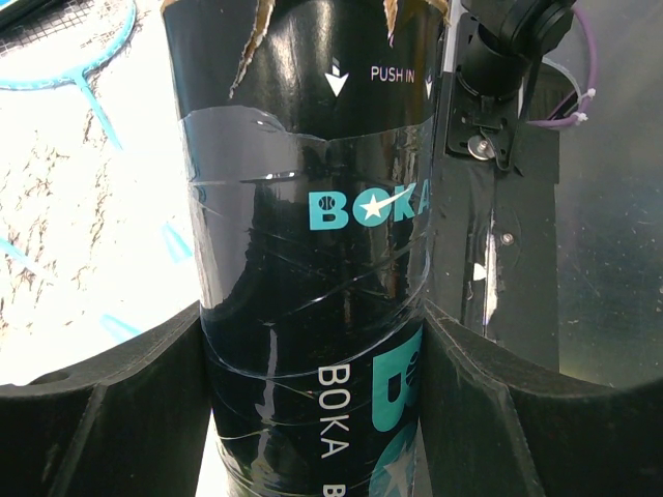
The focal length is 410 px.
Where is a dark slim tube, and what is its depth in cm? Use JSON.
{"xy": [309, 147], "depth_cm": 7.6}
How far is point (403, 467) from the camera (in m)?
0.12
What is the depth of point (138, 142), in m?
0.40
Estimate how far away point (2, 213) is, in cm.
36.2
